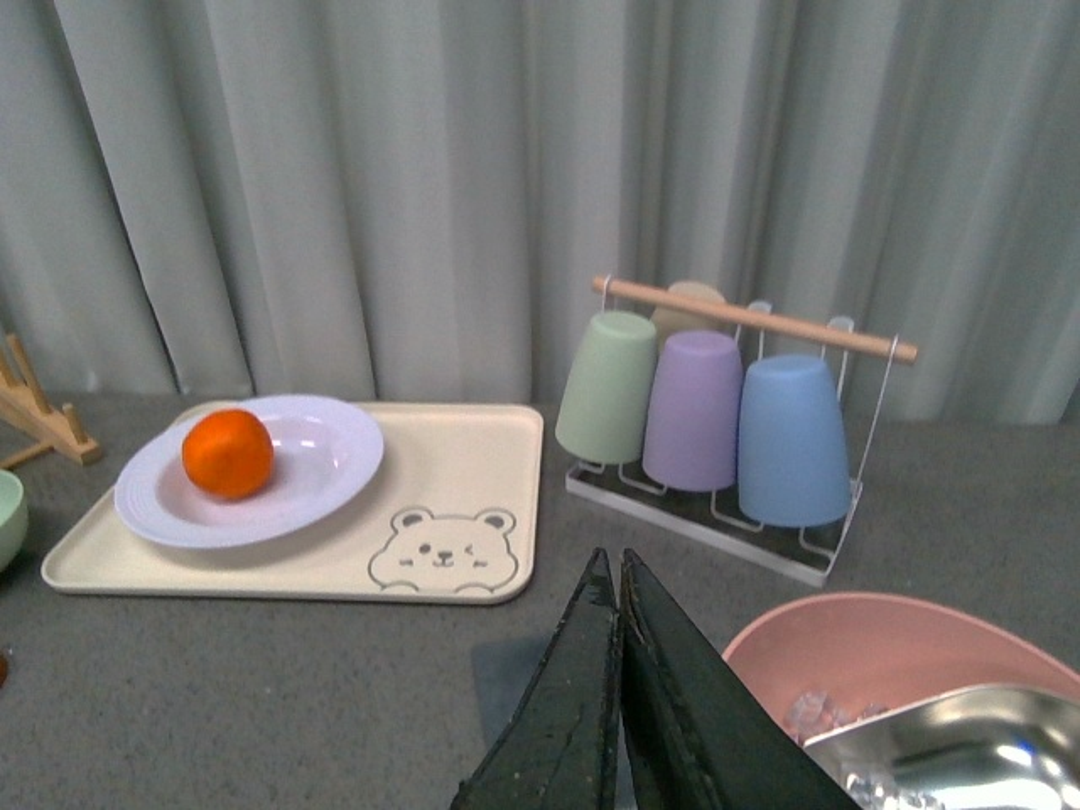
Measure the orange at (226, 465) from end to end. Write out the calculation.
True span ≈ 7.8 cm
Opposite edges: (226, 409), (226, 498)
Apparent span = 498 − 409 = 89 px
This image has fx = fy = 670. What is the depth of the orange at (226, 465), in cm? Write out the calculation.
Distance = focal length × true span ÷ apparent span = 670 × 7.8 ÷ 89 = 58.7 cm
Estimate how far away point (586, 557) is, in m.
0.535
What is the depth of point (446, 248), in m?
0.655
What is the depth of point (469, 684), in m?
0.432
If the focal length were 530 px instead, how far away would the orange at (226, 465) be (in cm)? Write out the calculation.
Distance = focal length × true span ÷ apparent span = 530 × 7.8 ÷ 89 = 46.4 cm
